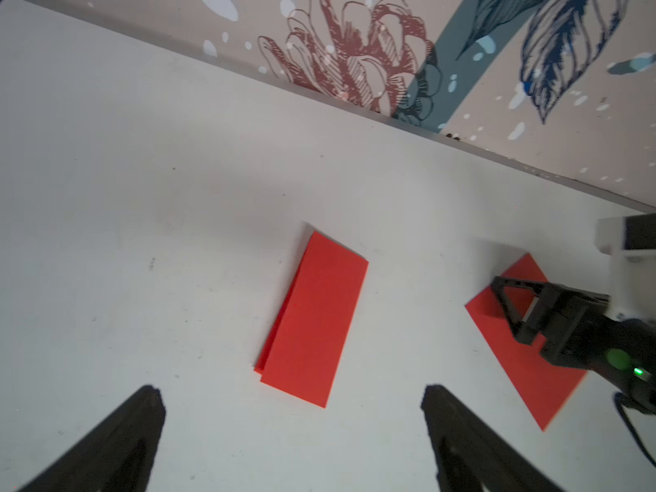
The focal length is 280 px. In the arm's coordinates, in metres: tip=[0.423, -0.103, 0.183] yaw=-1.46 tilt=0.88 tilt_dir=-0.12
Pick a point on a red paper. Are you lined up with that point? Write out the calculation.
Red paper: at (304, 345)
Going straight down, the gripper lands at: (244, 373)
Offset right in the picture ~ 0.053 m
Offset up in the picture ~ 0.022 m
Picture right, in the arm's axes = (cos(yaw), sin(yaw)) = (cos(-1.46), sin(-1.46)) = (0.111, -0.994)
Picture up, in the arm's axes = (-sin(yaw), cos(yaw)) = (0.994, 0.111)
Move = offset right * picture right + offset up * picture up = 0.053 * (0.111, -0.994) + 0.022 * (0.994, 0.111) = (0.028, -0.050) m
Goal = tip + move = (0.423, -0.103) + (0.028, -0.050) = (0.451, -0.153) m
Distance to move = sqrt(0.028**2 + (-0.050)**2) = 0.057 m
Lined up (within 0.02 m)? 0.057 >= 0.02, so no
